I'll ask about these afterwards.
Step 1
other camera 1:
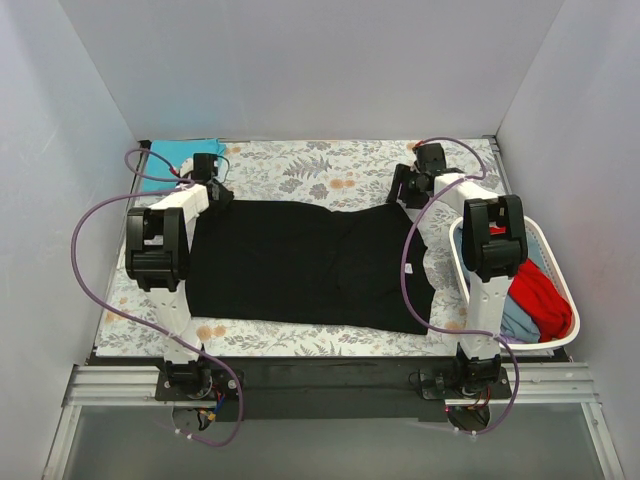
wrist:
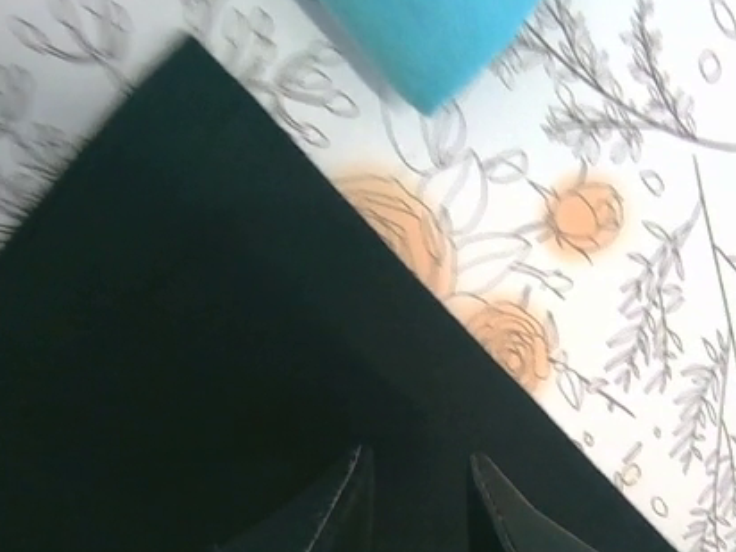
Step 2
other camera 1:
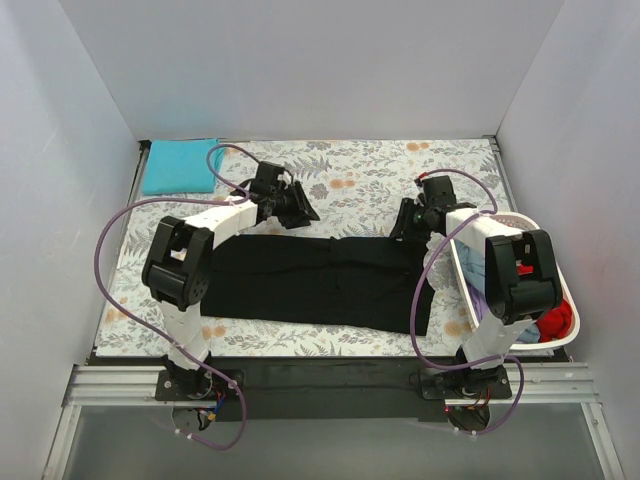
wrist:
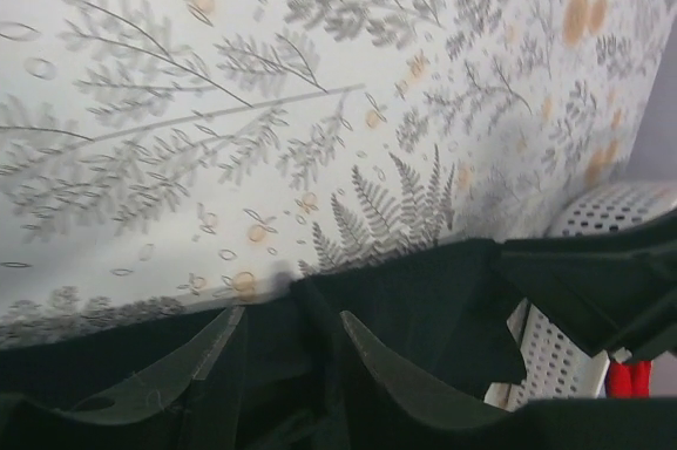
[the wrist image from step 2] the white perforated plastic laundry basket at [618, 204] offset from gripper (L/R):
right 29.8 cm
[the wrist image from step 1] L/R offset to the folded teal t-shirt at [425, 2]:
right 0.2 cm
